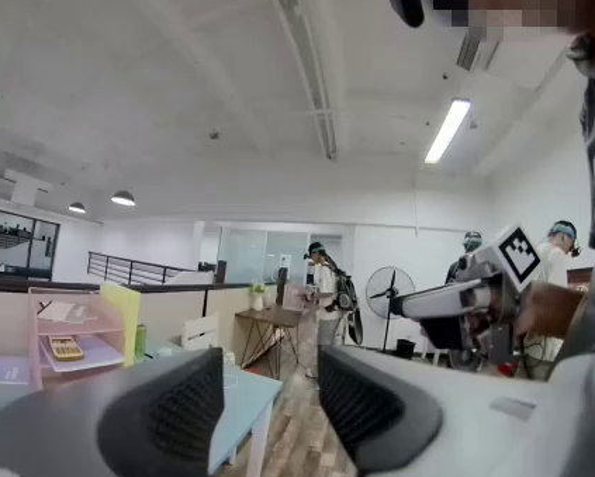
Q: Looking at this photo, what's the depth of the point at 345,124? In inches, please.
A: 119.8
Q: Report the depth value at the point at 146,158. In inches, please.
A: 158.9
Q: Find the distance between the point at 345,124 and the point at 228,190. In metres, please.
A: 2.641
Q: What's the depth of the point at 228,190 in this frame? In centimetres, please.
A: 429.1
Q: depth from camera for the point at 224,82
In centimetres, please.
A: 232.7
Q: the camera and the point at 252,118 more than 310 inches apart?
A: no
